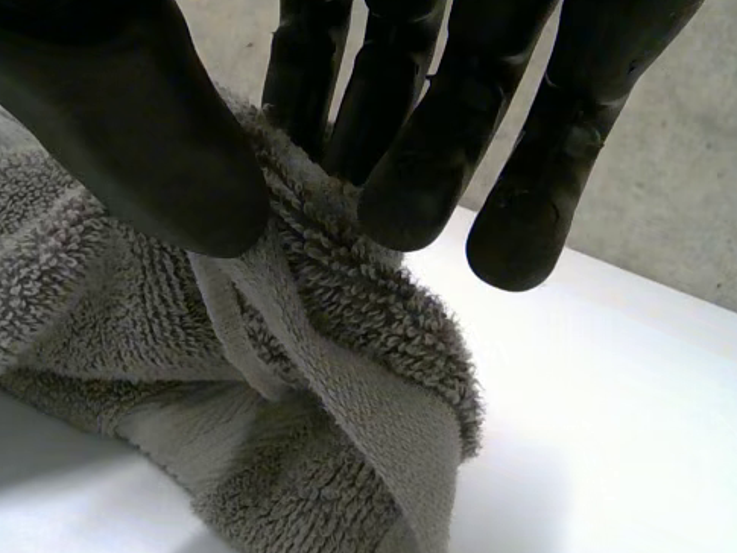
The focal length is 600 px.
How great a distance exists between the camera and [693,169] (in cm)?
59.9

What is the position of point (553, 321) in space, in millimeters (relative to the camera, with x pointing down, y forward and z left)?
(34, 463, -139)

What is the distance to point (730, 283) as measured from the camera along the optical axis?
60.7cm

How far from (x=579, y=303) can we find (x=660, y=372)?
0.100 meters

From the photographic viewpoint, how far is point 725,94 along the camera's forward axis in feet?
1.890

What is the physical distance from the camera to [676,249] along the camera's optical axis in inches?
24.43

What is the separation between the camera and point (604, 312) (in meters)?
0.506

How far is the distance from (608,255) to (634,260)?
0.082 feet

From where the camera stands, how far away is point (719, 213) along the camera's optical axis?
599 mm

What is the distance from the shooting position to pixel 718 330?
536 millimetres

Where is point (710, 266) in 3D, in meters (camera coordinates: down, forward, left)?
(-0.009, 0.611, -0.335)

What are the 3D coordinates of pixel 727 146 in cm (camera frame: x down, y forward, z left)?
(-12.1, 58.4, -33.4)

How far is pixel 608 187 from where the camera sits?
634 millimetres

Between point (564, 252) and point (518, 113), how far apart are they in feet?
0.505

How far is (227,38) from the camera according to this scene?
0.792 meters
